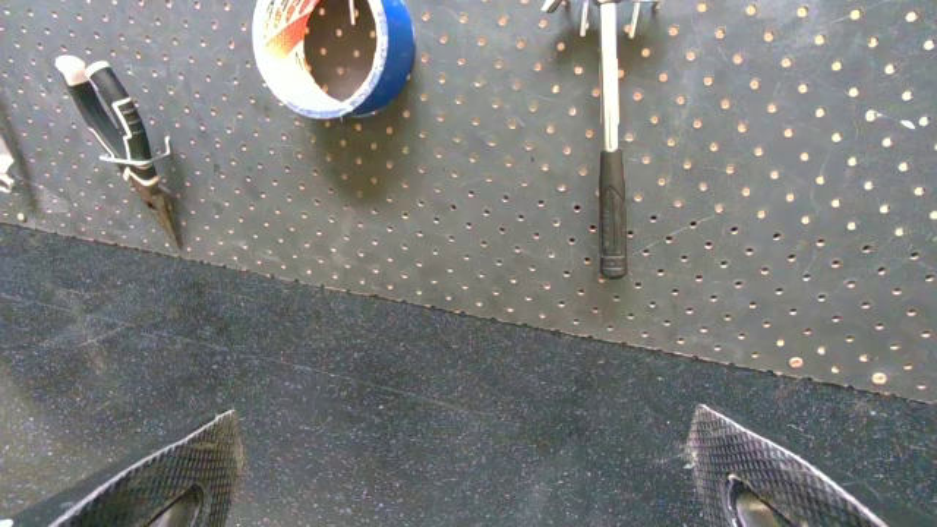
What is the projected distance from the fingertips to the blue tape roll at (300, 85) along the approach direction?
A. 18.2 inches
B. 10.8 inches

B. 10.8 inches

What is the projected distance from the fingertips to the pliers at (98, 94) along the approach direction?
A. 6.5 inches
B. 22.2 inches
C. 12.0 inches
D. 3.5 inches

C. 12.0 inches

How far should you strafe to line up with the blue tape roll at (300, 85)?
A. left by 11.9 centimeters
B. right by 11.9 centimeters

A. left by 11.9 centimeters

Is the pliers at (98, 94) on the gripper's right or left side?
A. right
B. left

B. left

